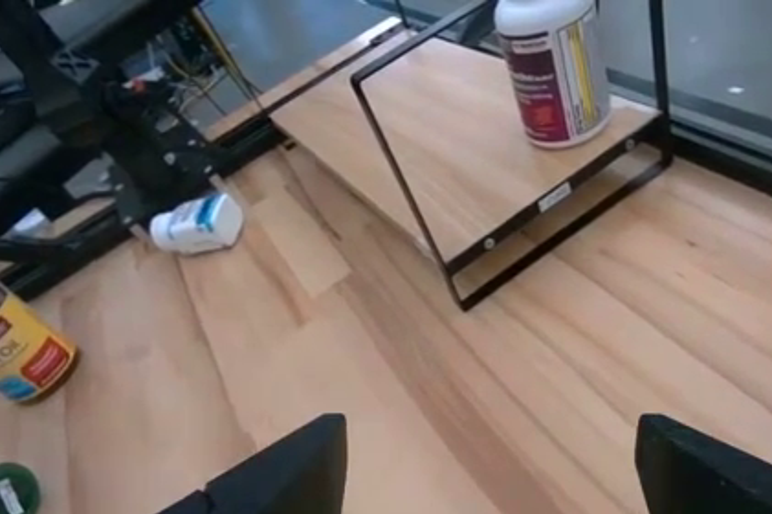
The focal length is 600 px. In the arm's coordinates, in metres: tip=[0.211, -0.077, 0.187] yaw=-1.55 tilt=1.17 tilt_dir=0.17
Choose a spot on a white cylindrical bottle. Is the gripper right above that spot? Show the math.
White cylindrical bottle: at (547, 28)
Going straight down, the gripper lands: below the image
Error right in the image ≈ 0.038 m
Error up in the image ≈ 0.332 m
Image right, in the arm's axes = (cos(yaw), sin(yaw)) = (cos(-1.55), sin(-1.55)) = (0.021, -1.000)
Image up, in the arm's axes = (-sin(yaw), cos(yaw)) = (1.000, 0.021)
Move = error right × image right + error up × image up = 0.038 × (0.021, -1.000) + 0.332 × (1.000, 0.021) = (0.333, -0.031) m
New position = tip + move = (0.211, -0.077) + (0.333, -0.031) = (0.544, -0.108) m
Distance to move = √(0.333² + (-0.031)²) = 0.334 m
Lined up (within 0.02 m)? 0.334 ≥ 0.02, so no
